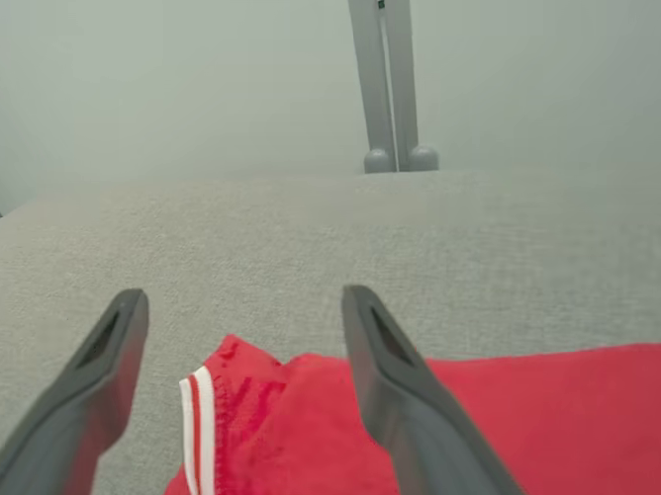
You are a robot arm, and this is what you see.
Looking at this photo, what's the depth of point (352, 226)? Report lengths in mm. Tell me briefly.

Point (352, 226) sits 385mm from the camera.

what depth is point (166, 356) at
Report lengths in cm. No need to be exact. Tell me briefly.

Point (166, 356) has a depth from the camera of 29cm.

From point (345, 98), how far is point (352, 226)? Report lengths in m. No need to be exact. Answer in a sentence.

The actual distance between point (345, 98) and point (352, 226) is close to 0.43m.

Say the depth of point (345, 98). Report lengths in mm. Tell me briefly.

Looking through the camera, point (345, 98) is about 761mm away.

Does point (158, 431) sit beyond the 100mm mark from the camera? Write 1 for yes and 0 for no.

1

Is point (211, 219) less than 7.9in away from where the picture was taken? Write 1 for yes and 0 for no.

0

